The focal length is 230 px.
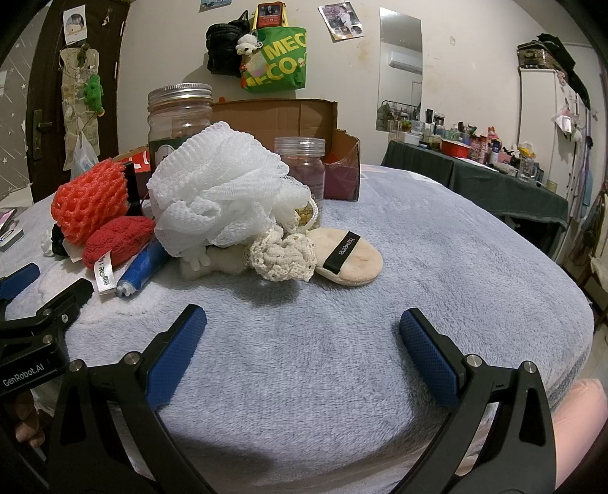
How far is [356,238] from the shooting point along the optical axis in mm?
157

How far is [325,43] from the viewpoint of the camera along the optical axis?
97.3cm

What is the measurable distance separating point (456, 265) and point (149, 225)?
0.804 feet

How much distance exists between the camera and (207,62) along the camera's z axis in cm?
100.2

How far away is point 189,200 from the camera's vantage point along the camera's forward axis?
10.1 centimetres

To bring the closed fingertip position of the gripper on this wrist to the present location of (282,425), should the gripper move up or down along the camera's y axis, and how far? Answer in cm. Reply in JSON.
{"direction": "down", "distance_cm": 2.6}

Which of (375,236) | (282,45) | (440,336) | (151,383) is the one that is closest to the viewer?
(151,383)

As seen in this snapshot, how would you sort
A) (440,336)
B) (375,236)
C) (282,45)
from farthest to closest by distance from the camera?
1. (282,45)
2. (375,236)
3. (440,336)

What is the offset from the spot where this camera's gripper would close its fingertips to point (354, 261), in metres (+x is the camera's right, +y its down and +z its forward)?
(0.030, -0.025, 0.007)

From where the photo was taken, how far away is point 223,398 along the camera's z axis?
70 millimetres

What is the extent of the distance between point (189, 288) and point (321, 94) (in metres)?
1.343

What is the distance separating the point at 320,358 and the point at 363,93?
1.425m

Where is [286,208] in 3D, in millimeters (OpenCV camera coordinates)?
(-8, -19, 125)

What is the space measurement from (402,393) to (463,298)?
0.269 feet

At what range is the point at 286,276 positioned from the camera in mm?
108

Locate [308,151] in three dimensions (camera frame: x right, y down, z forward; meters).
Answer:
(0.005, -0.066, 0.161)

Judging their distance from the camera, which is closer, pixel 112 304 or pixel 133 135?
pixel 112 304

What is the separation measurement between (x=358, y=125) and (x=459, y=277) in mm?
1316

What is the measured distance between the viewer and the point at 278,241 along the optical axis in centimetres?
11.6

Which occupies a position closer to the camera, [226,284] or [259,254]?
[259,254]

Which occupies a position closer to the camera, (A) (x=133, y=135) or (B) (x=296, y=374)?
(B) (x=296, y=374)

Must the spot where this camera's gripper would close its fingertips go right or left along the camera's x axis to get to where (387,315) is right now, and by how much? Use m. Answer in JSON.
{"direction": "right", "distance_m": 0.043}

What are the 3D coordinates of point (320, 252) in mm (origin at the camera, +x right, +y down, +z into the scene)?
(11, 6, 141)

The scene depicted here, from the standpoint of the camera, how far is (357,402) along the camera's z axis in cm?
7.1

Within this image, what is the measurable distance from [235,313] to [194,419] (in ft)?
0.191

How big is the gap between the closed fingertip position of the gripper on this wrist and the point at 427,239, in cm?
13.1

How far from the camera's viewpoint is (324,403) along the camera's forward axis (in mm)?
71
